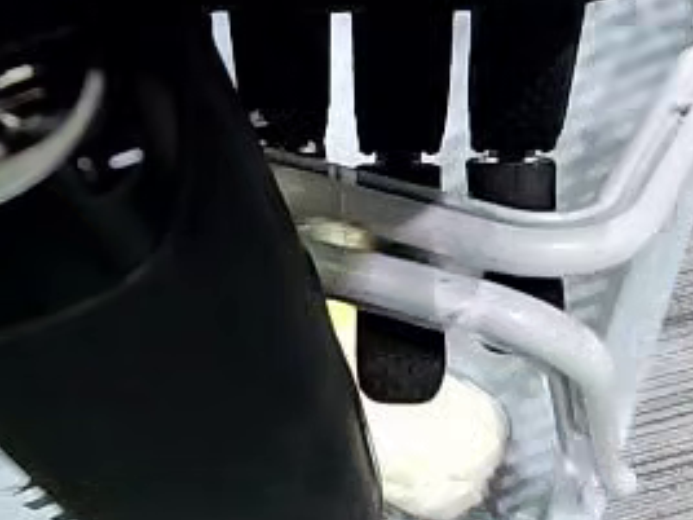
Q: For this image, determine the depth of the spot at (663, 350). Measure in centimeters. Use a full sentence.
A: The spot at (663, 350) appears at a camera distance of 67.4 cm.
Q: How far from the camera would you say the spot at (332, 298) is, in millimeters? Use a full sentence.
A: From the lens, the spot at (332, 298) is about 104 mm away.
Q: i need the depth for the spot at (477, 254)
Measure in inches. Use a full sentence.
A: The distance from the camera to the spot at (477, 254) is 4.2 in.
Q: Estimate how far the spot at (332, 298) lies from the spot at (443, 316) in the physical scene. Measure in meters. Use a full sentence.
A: A straight line from the spot at (443, 316) to the spot at (332, 298) would be 0.016 m long.
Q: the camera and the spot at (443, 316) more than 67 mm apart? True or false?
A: true
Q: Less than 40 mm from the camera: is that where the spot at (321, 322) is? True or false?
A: false
